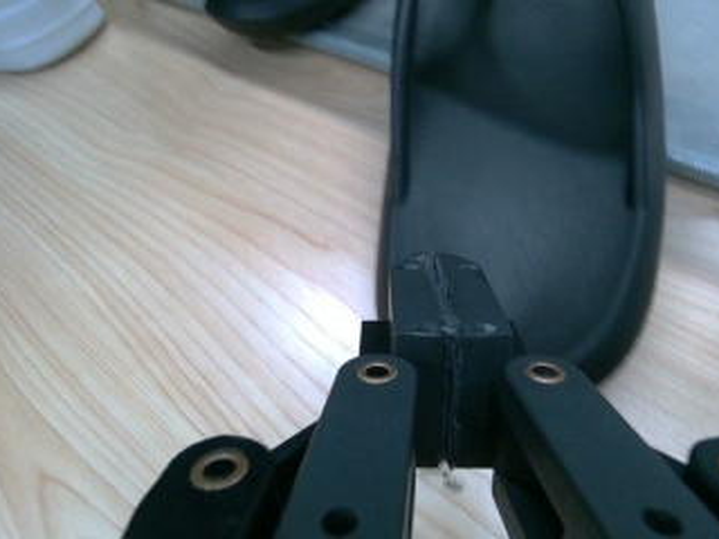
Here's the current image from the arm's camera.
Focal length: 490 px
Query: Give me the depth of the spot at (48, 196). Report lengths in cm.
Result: Around 26.9 centimetres.
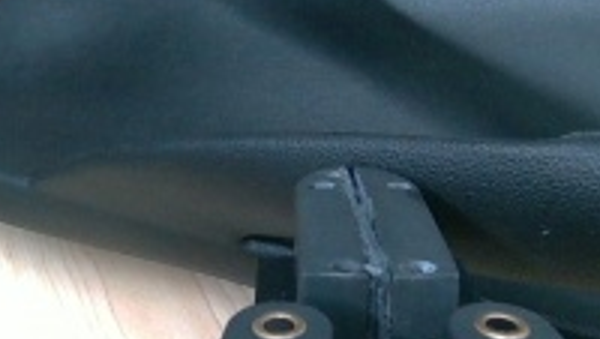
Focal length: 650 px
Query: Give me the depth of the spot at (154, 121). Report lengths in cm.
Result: Around 16.2 centimetres.
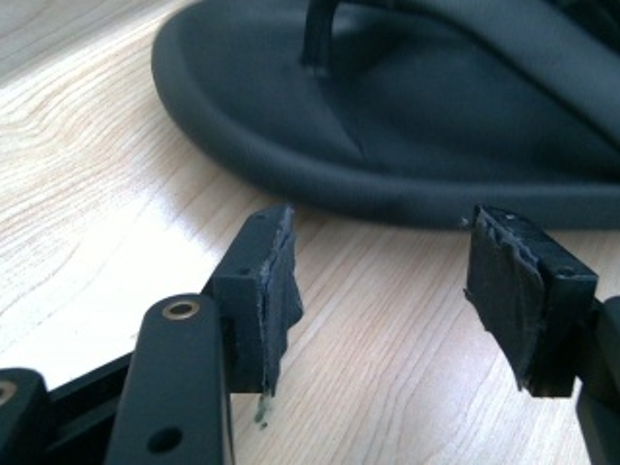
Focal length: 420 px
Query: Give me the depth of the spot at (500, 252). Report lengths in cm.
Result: Around 8.5 centimetres.
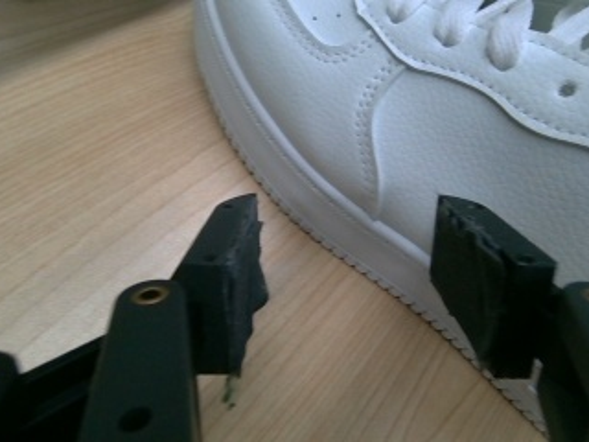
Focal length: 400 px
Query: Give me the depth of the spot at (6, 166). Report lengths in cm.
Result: Around 13.8 centimetres.
